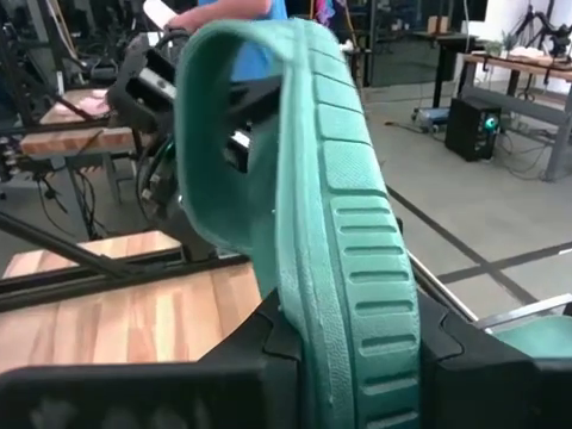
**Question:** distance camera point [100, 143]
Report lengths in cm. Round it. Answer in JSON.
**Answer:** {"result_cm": 157}

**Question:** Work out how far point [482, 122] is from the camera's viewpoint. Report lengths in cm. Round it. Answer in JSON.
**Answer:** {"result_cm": 322}

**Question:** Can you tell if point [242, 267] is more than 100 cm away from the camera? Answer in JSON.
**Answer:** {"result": false}

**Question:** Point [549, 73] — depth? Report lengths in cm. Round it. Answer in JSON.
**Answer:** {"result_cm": 275}

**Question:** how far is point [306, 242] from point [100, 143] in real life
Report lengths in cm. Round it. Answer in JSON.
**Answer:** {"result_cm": 169}

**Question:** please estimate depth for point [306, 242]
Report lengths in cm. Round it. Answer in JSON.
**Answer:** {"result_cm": 7}

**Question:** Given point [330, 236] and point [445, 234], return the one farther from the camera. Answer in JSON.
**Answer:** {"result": "point [445, 234]"}

